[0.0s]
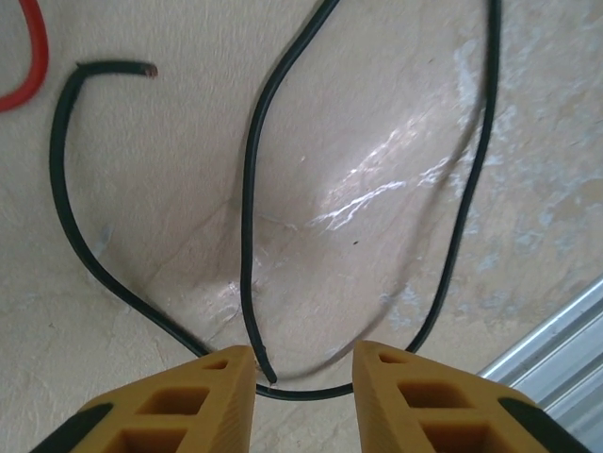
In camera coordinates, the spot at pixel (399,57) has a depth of 4.1 in.
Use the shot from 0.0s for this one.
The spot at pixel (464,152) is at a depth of 4.7 in.
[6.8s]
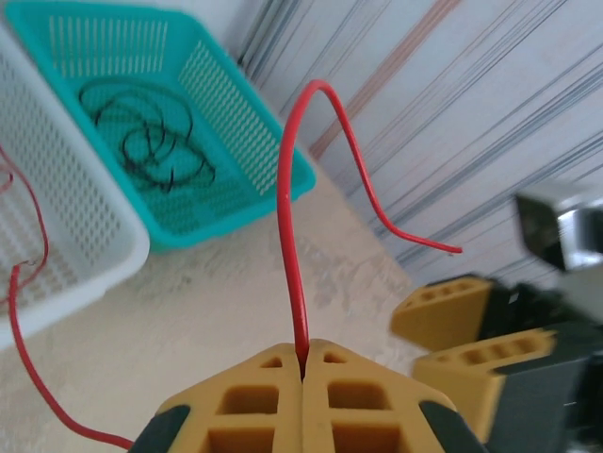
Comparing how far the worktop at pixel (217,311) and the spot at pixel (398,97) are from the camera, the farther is the spot at pixel (398,97).
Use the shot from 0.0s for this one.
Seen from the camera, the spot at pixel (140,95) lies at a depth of 3.7 in.
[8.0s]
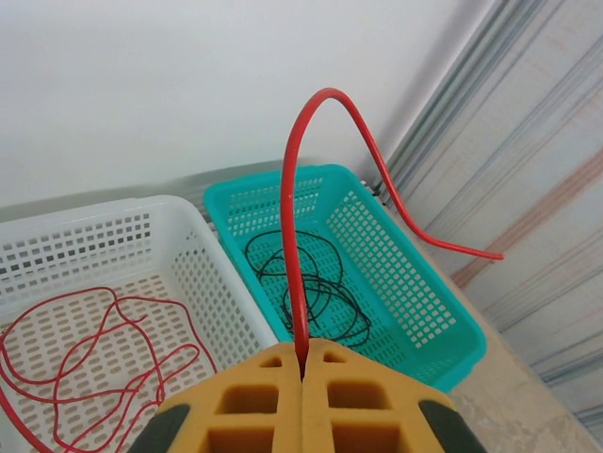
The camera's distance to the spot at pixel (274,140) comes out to 22.9 in.
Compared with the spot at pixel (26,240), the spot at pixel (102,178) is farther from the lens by 3.5 in.
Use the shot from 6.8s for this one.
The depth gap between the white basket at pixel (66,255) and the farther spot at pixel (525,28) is 4.6 in.
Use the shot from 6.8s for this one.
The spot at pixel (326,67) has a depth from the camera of 28.0 in.
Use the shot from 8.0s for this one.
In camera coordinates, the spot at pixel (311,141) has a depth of 25.0 in.
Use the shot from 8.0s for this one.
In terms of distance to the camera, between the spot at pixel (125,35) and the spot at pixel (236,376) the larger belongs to the spot at pixel (125,35).
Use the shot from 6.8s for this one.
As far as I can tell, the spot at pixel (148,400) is 14.8 in from the camera.
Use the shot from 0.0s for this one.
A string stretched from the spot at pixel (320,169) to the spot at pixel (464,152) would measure 1.9 in.
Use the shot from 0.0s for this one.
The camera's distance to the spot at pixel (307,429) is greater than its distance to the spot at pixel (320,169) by 1.4 in.
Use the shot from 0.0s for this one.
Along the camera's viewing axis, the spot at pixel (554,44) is 4.4 in out.
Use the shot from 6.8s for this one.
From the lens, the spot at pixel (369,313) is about 23.7 in away.
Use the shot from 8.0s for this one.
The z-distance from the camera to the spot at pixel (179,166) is 20.0 in.
